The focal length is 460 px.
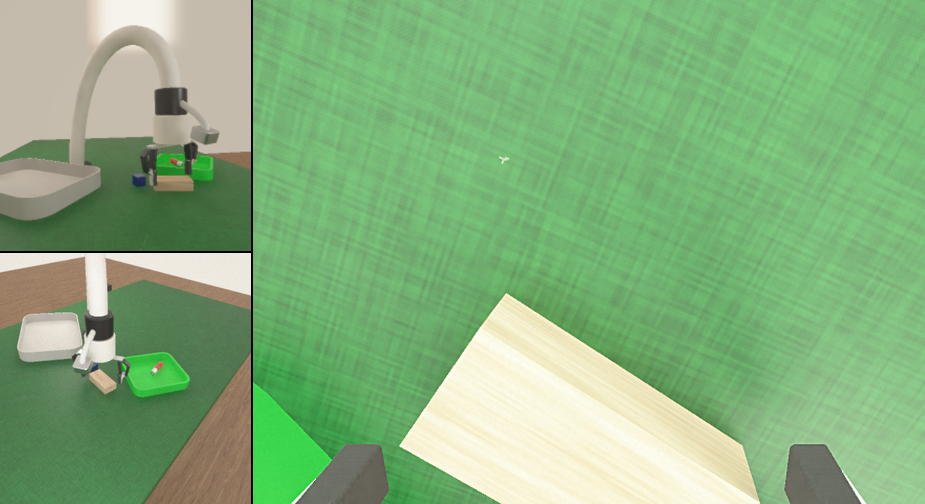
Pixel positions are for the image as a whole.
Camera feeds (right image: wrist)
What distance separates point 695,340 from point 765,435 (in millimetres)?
39

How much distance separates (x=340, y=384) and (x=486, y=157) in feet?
0.28

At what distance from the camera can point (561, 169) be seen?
0.12 meters

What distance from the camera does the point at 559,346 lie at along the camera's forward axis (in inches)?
4.85

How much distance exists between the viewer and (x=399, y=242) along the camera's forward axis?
13.0 cm

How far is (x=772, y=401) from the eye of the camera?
132 mm

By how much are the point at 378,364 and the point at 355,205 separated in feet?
0.16

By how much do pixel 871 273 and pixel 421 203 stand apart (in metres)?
0.12

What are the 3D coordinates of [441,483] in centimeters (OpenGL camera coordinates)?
(-4.7, -7.5, -15.3)

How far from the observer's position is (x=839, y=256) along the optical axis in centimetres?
11.7

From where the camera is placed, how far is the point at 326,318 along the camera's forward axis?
13.9cm

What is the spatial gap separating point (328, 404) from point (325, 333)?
2.4 centimetres

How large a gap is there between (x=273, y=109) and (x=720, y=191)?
4.53 inches

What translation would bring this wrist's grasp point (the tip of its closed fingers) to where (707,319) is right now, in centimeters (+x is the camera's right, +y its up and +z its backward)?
(3.4, 3.8, -0.6)

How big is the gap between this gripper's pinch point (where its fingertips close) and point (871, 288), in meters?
0.09

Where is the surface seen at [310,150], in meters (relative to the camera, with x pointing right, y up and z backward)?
(-0.071, 0.026, -0.125)

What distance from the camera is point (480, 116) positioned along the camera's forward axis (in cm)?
11.7

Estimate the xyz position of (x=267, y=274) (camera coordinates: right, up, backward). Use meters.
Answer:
(-0.089, -0.006, -0.137)

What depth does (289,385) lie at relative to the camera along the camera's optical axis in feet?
0.48

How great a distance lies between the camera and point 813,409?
0.430ft
